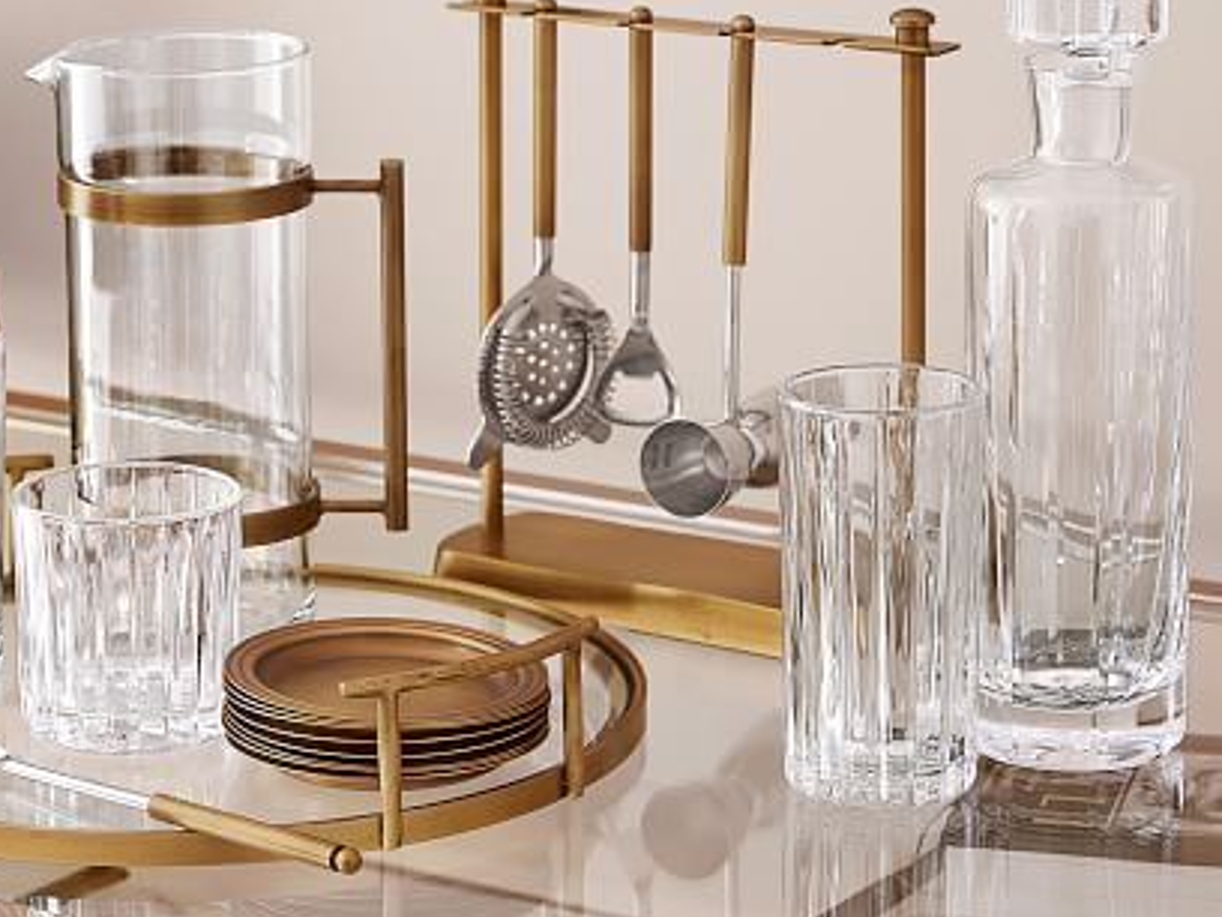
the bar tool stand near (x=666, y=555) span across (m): 0.2
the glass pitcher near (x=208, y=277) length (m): 0.2
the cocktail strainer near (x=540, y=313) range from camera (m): 2.0
